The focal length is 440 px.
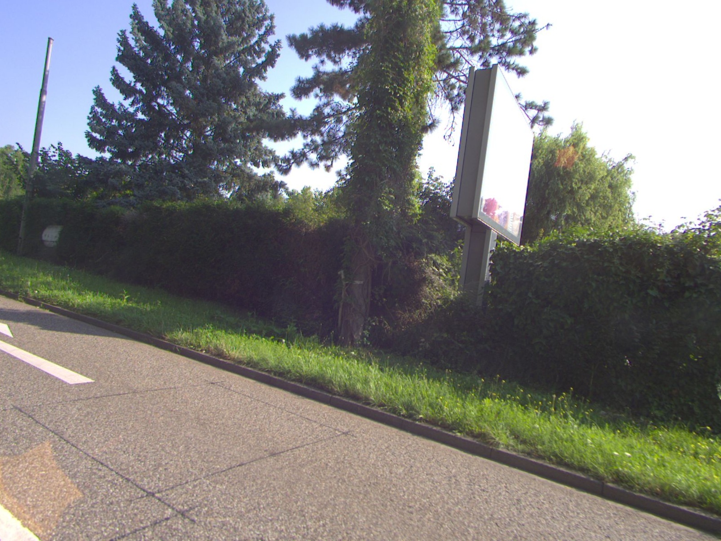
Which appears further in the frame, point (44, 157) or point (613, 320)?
point (44, 157)

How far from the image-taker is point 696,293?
601cm

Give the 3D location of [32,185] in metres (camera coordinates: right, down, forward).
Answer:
(-14.38, -3.56, 19.89)

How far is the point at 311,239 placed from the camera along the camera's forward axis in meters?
10.3

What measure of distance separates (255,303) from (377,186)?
4.75 meters

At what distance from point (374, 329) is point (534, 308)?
124 inches

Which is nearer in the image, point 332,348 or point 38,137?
point 332,348

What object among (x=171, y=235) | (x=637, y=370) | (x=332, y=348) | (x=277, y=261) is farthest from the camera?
(x=171, y=235)

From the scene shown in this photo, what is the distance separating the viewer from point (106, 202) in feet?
54.6

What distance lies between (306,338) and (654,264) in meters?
5.62

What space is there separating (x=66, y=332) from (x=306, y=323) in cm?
411

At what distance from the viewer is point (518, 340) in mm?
7303

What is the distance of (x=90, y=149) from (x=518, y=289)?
1803 cm

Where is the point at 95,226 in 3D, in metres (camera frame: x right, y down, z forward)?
(-9.41, -1.51, 16.06)

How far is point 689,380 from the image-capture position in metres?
5.98

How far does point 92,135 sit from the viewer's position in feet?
60.7

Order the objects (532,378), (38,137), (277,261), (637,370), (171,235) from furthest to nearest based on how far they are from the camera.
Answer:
1. (38,137)
2. (171,235)
3. (277,261)
4. (532,378)
5. (637,370)

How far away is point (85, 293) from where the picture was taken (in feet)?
34.7

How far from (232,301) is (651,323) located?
30.9 feet

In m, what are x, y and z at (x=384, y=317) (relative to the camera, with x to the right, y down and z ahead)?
(0.48, 0.90, 8.86)

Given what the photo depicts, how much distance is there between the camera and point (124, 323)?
8043mm

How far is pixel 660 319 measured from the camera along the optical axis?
255 inches

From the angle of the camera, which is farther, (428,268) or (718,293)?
(428,268)
